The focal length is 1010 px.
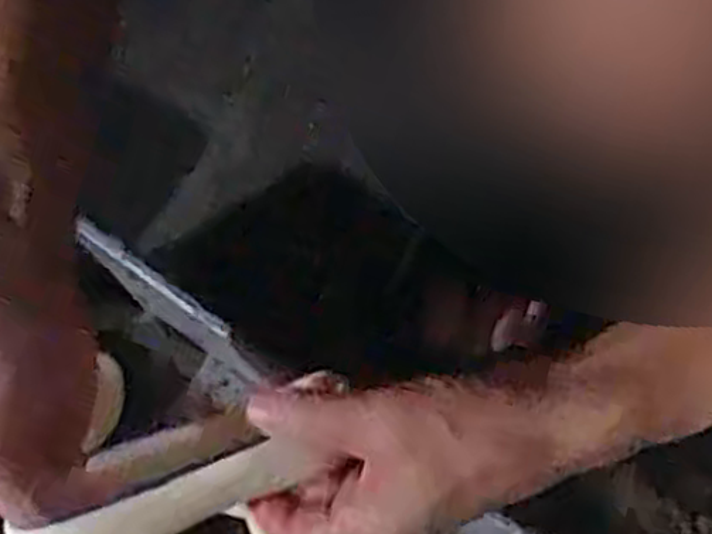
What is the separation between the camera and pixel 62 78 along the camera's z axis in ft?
1.391

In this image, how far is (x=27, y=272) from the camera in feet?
1.289

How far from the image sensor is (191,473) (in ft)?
1.248

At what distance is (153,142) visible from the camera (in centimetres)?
63.1

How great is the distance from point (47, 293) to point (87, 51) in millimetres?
107

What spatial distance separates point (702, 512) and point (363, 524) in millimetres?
254

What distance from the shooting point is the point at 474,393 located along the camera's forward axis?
365mm

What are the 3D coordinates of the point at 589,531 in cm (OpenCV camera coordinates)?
(12.7, 14.4, 54.5)

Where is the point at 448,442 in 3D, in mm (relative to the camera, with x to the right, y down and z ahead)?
(33, 63, 363)

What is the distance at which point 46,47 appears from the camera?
0.416 metres

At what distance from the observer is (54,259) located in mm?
407

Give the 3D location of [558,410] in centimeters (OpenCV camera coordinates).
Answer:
(7.3, 5.2, 36.3)

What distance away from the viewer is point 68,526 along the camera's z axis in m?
0.371

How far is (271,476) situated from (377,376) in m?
0.182

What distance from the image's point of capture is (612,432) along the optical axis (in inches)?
14.47
